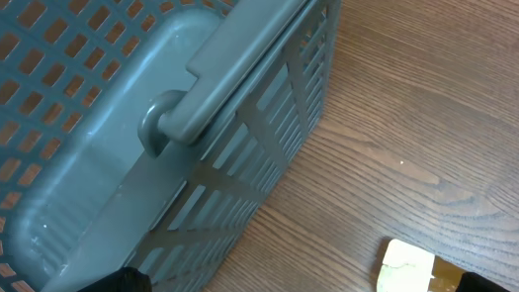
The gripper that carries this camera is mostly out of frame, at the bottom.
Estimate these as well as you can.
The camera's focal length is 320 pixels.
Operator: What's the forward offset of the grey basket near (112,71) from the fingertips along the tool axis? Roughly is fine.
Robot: Something like 32 cm.
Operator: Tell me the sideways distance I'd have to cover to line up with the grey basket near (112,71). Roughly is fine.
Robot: Should be 22 cm left.
